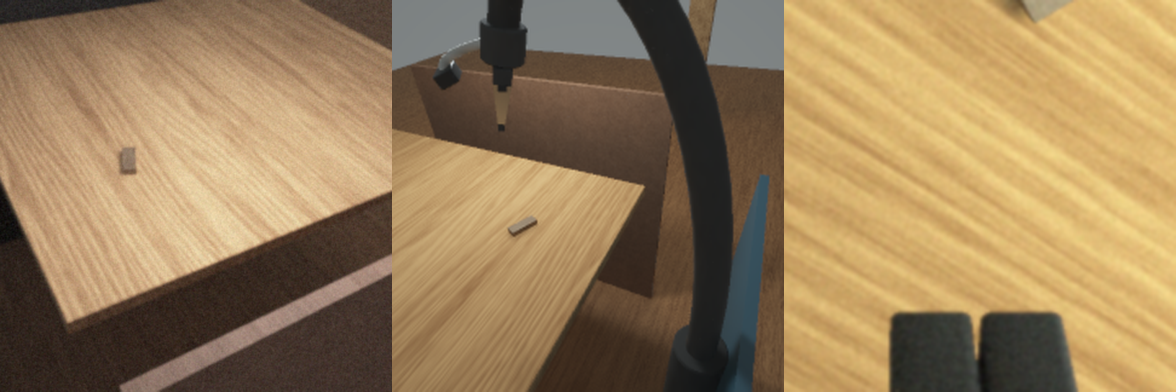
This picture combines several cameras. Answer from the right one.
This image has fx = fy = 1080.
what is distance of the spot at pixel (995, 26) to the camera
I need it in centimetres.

I'd say 41.3 cm.

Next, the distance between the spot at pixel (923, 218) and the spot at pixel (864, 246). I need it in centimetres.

Approximately 2.6 cm.

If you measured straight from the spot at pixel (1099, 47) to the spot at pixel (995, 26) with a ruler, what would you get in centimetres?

My estimate is 4.2 cm.

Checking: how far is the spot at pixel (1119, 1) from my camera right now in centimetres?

About 41.8 cm from the camera.

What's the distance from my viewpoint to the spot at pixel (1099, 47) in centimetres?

42.4 cm from the camera.

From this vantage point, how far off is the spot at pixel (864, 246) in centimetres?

Approximately 43.6 cm.

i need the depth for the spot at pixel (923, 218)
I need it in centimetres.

Around 43.6 cm.

